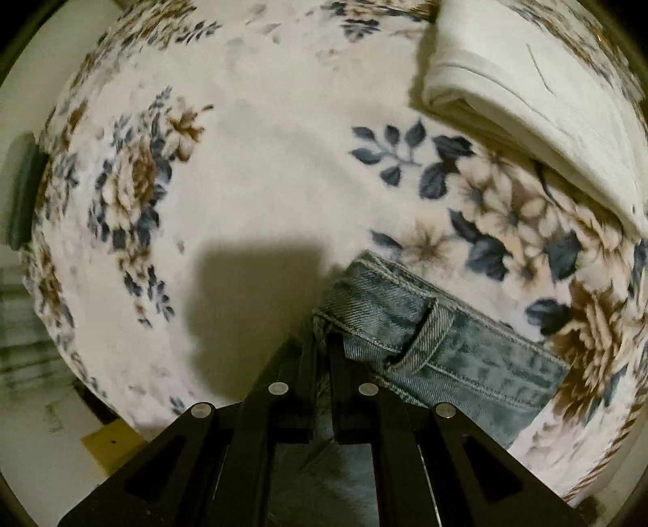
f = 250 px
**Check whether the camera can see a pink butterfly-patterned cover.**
No.

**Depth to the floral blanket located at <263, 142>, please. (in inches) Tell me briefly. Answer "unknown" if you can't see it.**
I'd say 6.6 in.

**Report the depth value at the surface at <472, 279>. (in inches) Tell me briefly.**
About 5.7 in from the camera.

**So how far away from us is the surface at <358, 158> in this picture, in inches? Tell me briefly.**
It's 6.2 in away.

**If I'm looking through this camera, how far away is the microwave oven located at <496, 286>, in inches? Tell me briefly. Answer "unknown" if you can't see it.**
unknown

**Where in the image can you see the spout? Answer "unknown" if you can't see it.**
unknown

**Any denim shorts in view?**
Yes.

